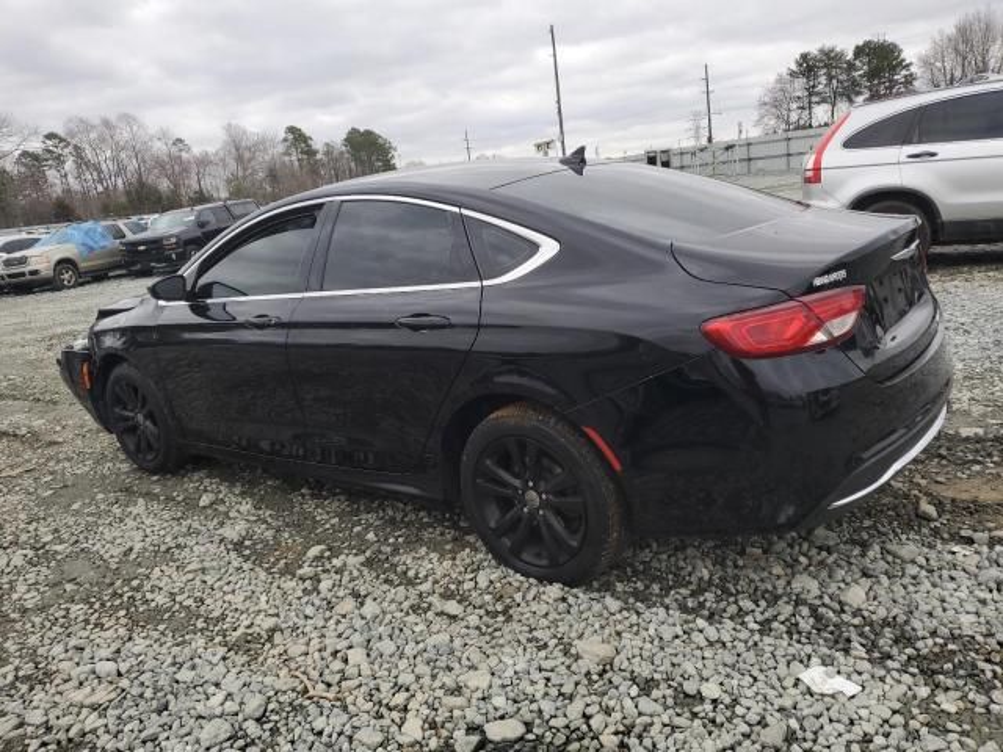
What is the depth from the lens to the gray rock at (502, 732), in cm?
229.7
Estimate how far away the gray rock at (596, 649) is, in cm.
258.8
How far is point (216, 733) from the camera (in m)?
2.433
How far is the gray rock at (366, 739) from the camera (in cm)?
233.6
